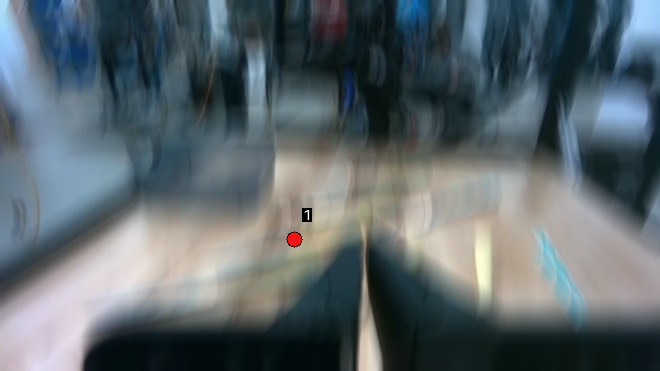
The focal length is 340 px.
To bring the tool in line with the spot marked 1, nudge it left.
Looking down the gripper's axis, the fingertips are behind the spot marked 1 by 26.5cm.
